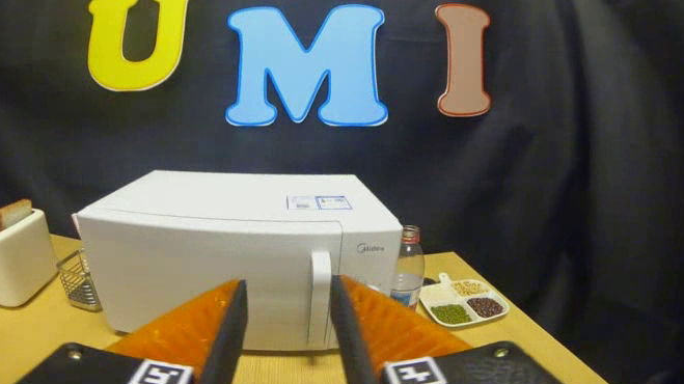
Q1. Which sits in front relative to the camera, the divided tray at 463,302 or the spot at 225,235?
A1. the spot at 225,235

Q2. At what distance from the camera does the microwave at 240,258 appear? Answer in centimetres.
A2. 35.8 cm

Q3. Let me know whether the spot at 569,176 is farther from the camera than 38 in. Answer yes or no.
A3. no

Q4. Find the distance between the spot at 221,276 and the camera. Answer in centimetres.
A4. 36.3 cm

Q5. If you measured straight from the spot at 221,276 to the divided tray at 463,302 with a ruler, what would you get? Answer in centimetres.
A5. 43.3 cm

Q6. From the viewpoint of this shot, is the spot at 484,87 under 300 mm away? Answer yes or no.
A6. no

